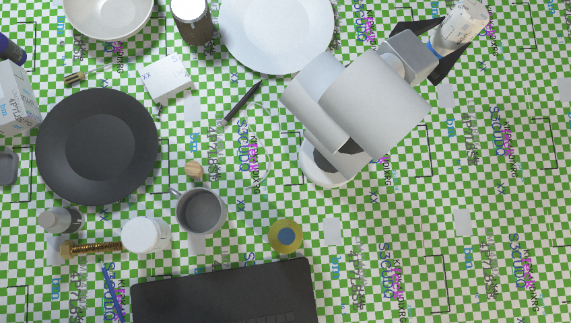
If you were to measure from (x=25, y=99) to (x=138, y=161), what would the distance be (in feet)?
0.811

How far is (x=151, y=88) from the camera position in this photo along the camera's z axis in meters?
0.877

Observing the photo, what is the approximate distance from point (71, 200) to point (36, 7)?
43.8cm

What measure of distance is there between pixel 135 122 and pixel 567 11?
100.6 centimetres

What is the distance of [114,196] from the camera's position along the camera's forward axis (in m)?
0.848

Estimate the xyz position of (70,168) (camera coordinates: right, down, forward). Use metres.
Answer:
(-0.438, 0.014, 0.865)

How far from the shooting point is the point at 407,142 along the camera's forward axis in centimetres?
91.3

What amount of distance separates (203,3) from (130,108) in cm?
26.0

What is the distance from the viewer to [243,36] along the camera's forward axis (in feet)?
3.049

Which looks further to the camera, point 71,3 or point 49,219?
point 71,3

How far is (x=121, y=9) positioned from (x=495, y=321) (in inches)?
40.33

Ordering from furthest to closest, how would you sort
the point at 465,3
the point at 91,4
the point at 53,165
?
the point at 91,4
the point at 53,165
the point at 465,3

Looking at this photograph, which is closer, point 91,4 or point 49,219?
point 49,219

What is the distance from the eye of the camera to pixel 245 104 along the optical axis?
2.986ft

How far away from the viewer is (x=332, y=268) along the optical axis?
86.1 cm

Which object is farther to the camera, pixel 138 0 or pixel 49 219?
pixel 138 0

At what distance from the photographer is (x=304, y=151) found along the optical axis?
0.863m

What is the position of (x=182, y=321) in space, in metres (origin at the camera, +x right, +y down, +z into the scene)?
(-0.199, 0.310, 0.819)

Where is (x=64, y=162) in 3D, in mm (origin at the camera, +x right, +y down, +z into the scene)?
(-450, 2, 866)

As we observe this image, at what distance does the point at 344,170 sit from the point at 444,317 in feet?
1.351

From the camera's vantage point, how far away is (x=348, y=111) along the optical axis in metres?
0.520

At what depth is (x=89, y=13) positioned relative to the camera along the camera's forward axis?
91.6 cm

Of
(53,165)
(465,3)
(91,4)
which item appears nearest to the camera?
(465,3)
